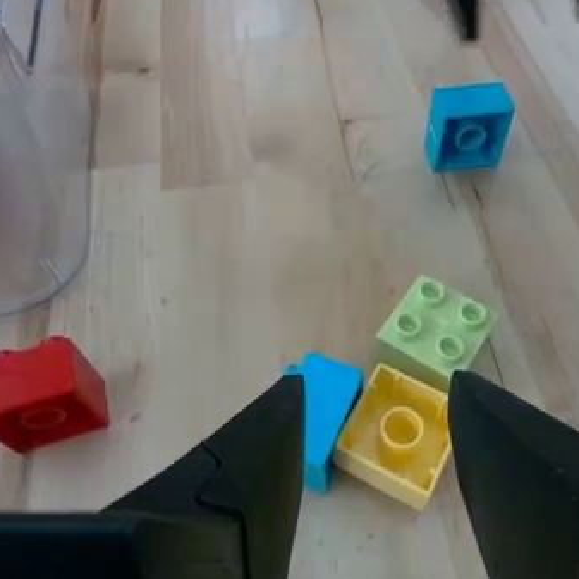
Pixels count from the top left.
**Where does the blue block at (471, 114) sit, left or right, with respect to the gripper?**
From what I can see, right.

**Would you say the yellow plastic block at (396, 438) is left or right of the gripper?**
For the yellow plastic block at (396, 438), it's right.

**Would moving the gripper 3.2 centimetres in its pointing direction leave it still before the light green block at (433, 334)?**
Yes.

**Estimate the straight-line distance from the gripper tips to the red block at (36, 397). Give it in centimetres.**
The gap is 11.4 centimetres.

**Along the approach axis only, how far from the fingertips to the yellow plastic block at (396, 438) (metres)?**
It's 0.049 metres.

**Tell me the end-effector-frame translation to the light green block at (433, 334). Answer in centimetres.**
You'd move 2.5 centimetres right, 2.1 centimetres down and 7.8 centimetres forward.

